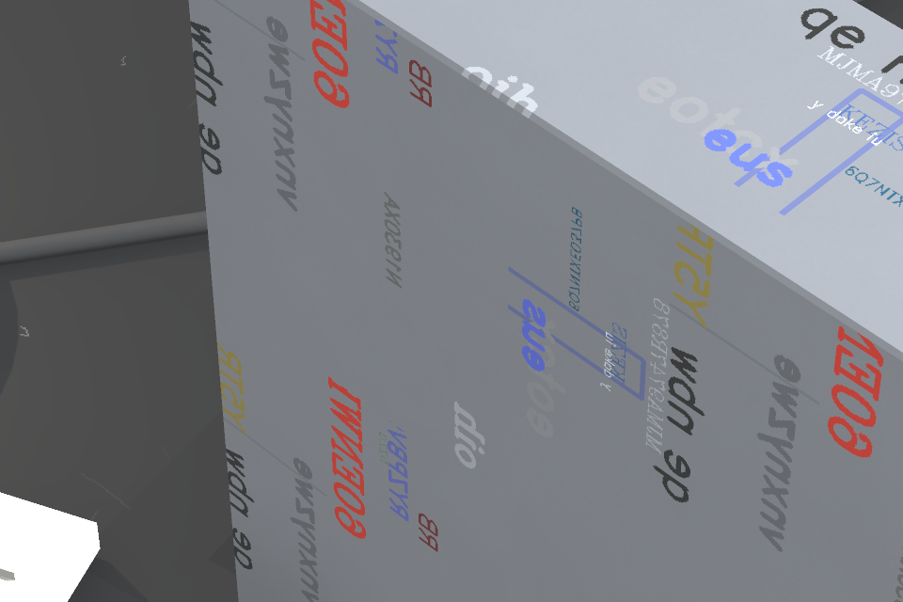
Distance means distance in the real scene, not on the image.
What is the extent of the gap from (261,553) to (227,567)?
159mm

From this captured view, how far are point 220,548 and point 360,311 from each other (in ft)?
0.840

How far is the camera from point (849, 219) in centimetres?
50.3

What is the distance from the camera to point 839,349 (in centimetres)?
49.4

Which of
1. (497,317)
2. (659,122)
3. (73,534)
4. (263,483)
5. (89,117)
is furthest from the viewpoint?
(89,117)

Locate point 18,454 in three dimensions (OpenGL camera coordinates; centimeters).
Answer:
(-11.2, -4.0, -86.0)

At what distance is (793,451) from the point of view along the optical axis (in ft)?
1.696

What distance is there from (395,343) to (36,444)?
0.292 metres

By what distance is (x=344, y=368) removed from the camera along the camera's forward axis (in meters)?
0.608

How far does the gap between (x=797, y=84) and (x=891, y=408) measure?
0.061 meters

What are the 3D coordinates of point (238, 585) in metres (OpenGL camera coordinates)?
(-0.045, -0.059, -0.693)

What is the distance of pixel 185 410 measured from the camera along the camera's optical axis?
0.871 meters

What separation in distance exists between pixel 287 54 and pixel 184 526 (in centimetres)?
30.0

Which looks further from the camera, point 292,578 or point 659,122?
point 292,578

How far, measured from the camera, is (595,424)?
55.5 cm

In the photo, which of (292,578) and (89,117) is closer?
(292,578)

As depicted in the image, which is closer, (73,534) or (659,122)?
(659,122)

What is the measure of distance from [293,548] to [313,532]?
1.2 cm

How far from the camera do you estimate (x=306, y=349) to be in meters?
0.615

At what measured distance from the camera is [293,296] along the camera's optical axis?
1.994 ft

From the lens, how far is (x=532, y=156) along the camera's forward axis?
526 mm

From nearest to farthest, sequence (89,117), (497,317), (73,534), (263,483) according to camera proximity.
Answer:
1. (497,317)
2. (263,483)
3. (73,534)
4. (89,117)

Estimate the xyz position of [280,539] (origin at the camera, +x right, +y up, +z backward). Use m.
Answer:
(-0.034, -0.048, -0.666)
